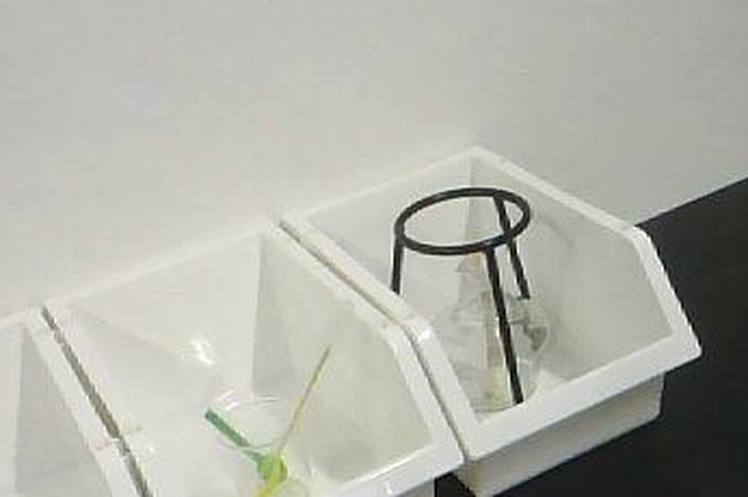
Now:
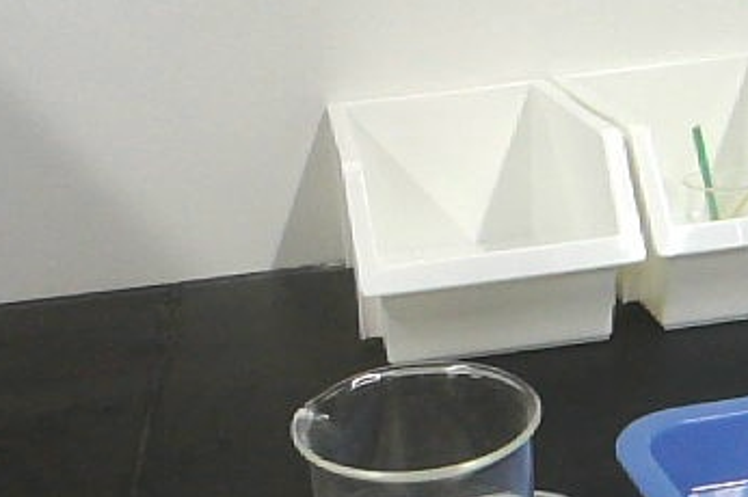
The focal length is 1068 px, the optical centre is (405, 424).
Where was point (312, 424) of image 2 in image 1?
out of view
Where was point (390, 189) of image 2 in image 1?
out of view
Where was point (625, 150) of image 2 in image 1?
[131, 474]
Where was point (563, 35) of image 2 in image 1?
[46, 258]
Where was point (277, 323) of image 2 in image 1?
out of view
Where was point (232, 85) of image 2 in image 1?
out of view
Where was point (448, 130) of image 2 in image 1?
out of view
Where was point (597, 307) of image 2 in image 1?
out of view
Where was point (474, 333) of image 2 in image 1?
out of view
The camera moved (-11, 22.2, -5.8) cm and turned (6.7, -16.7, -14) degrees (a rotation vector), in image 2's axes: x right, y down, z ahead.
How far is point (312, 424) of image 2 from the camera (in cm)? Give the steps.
In image 1: out of view, so can't triangulate
Depth: about 34.4 cm
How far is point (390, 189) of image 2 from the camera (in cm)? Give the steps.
In image 1: out of view, so can't triangulate
Depth: about 75.9 cm
